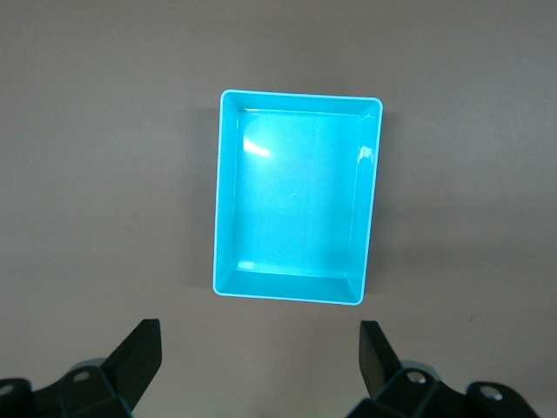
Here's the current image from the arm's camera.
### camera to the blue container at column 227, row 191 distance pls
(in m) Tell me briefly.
The depth is 0.576 meters.

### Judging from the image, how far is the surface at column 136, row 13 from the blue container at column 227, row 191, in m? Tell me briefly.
Estimated: 0.351 meters.

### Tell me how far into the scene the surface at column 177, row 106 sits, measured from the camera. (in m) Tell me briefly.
Somewhere near 0.602 meters.

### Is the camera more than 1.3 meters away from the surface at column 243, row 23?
no

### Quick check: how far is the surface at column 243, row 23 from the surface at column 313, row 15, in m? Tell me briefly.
0.122 meters or so.

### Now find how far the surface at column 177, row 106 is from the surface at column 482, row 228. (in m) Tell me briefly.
roughly 0.598 meters

